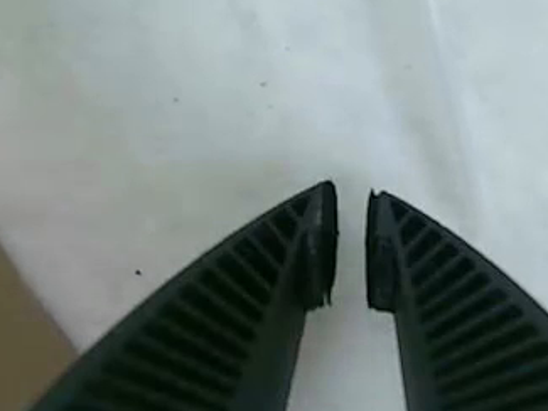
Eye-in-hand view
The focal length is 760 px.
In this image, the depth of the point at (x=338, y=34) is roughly 13 centimeters.
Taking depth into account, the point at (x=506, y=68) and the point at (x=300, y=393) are 7 centimeters apart.
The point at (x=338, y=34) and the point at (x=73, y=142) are 6 centimeters apart.
